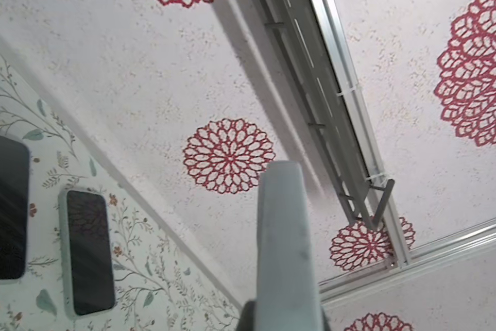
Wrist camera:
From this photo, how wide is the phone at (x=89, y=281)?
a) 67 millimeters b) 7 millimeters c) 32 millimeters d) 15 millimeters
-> a) 67 millimeters
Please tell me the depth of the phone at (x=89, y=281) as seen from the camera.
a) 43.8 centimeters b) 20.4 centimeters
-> a) 43.8 centimeters
